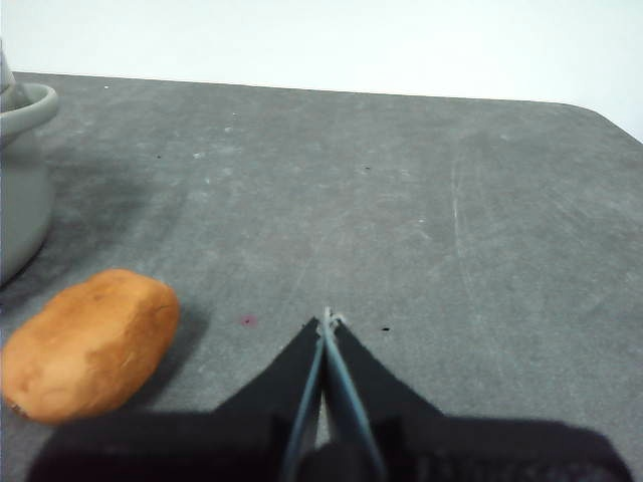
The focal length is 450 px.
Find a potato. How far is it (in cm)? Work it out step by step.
Location: (81, 356)
Edges: (50, 301), (131, 393)
Apparent span = √((131 − 50)² + (393 − 301)²) = 123 px
Real span ≈ 6.1 cm
Distance = focal length × real span / apparent span = 450 × 6.1 / 123 = 22.3 cm
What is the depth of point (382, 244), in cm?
37.8
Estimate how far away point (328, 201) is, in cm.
43.3
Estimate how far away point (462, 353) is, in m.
0.283
